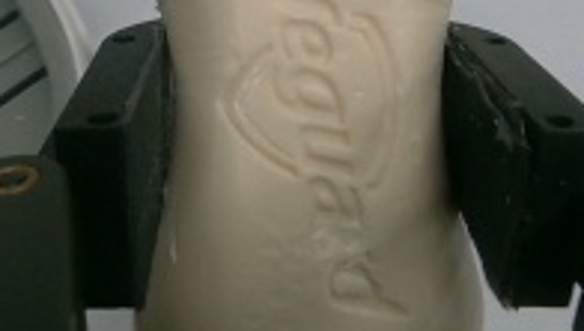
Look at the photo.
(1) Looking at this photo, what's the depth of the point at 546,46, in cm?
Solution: 22.0cm
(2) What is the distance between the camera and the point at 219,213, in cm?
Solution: 7.8cm
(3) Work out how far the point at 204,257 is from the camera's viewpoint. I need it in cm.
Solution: 7.8cm
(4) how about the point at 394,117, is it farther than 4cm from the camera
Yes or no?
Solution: yes
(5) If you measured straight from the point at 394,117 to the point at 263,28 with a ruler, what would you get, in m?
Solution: 0.019m
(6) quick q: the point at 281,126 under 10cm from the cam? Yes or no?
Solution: yes
